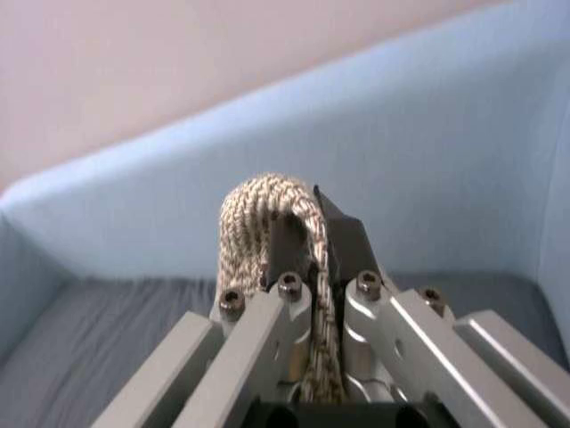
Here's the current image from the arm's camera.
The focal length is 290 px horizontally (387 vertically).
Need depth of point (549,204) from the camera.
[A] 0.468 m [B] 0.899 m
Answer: [A]
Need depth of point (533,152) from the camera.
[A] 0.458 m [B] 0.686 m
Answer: [A]
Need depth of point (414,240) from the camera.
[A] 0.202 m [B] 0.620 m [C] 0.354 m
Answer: [B]
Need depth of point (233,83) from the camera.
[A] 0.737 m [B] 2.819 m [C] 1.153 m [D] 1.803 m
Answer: [A]
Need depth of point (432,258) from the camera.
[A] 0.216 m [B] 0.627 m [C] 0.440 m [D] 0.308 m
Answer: [B]
